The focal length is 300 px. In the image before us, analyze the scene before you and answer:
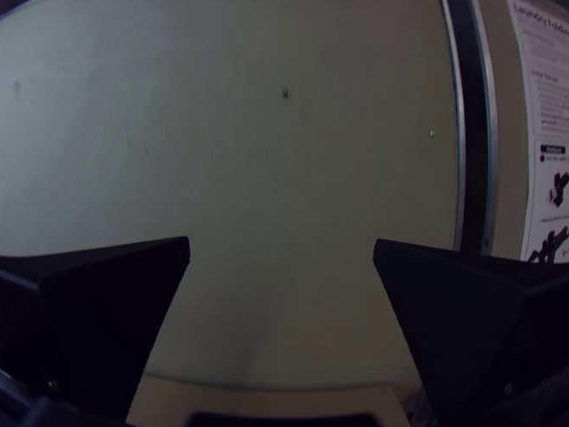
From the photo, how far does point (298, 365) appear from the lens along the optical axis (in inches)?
24.34

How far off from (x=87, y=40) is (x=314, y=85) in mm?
578

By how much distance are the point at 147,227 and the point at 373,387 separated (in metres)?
0.639

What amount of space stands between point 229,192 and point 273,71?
253 millimetres

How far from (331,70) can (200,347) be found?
668 mm

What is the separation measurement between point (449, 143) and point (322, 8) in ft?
1.298

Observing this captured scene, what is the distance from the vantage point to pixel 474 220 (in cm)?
55.3

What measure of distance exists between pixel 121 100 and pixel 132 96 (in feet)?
0.099

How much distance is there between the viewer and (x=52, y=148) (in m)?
0.559

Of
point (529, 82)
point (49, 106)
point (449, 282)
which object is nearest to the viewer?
point (449, 282)

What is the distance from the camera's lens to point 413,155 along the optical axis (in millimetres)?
547

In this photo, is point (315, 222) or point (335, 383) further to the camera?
point (335, 383)

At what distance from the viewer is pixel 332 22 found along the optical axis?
51.0cm

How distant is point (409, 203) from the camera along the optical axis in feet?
1.841

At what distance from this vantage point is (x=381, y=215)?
1.856 ft

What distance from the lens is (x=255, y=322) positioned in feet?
1.982

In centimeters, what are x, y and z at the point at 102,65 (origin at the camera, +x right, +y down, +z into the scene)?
(-43.0, -32.9, 52.9)

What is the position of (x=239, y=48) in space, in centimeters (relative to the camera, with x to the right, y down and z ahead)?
(-9.1, -33.0, 52.5)

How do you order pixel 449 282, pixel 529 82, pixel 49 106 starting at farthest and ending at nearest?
1. pixel 49 106
2. pixel 529 82
3. pixel 449 282

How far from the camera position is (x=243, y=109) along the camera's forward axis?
0.544 meters

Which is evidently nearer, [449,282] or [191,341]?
[449,282]

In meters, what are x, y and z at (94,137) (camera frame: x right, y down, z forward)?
(-0.433, -0.159, 0.555)

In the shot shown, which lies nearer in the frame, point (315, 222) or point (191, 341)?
point (315, 222)
